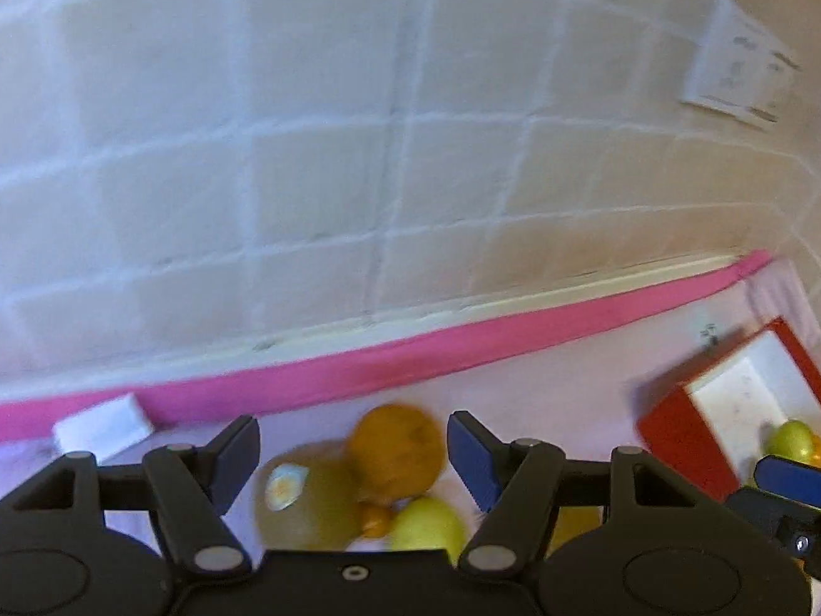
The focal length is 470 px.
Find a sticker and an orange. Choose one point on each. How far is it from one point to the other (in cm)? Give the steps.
Sticker: pixel (284, 484), depth ≈ 22.9 cm
Orange: pixel (395, 447), depth ≈ 24.7 cm
Difference across the image ≈ 6.1 cm
Depth difference = 24.7 - 22.9 = 1.8 cm
Straight-line distance = sqrt(difference across the image^2 + depth difference^2) = sqrt(6.1^2 + 1.8^2) = 6.4 cm
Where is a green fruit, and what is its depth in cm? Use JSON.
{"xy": [427, 524], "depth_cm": 23.0}
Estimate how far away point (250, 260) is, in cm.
24.8
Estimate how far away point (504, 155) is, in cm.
24.2
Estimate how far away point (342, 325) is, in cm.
31.8
